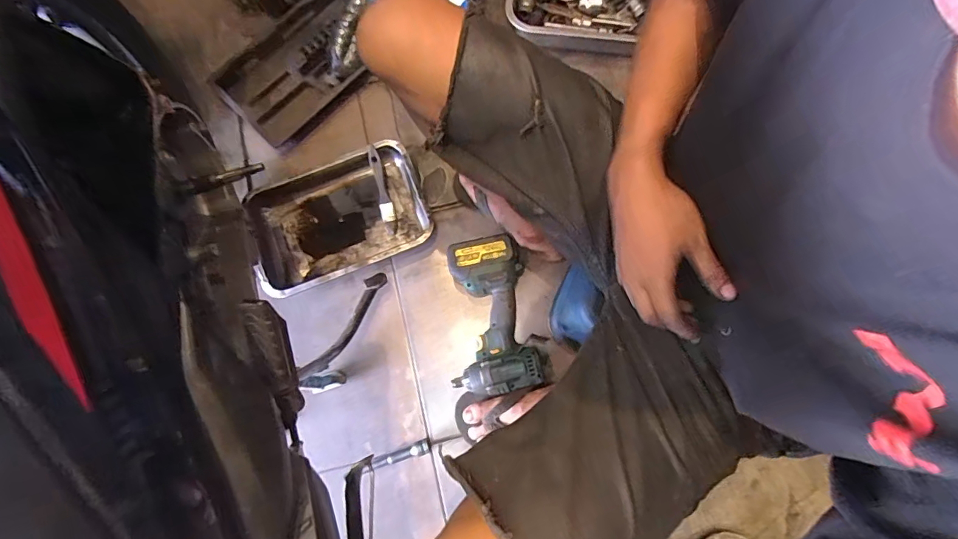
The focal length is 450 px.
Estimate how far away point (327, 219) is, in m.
0.80
